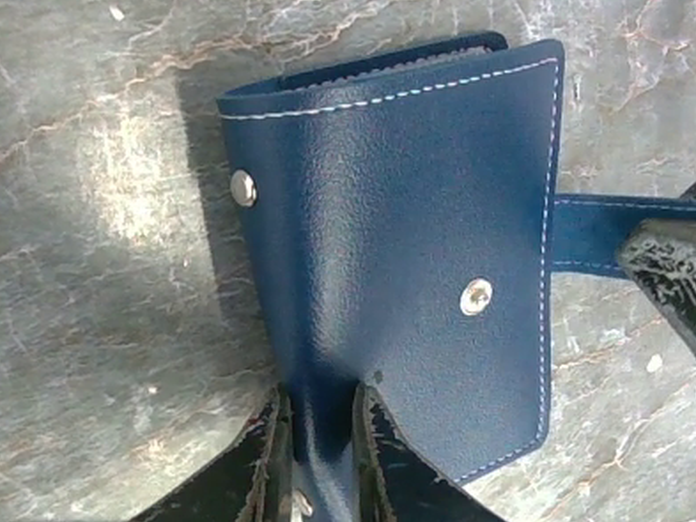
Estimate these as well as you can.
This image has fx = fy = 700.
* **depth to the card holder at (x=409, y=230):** 13.9 cm.
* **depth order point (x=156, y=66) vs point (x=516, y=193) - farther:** Point (x=516, y=193).
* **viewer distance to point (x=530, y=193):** 15.7 cm.
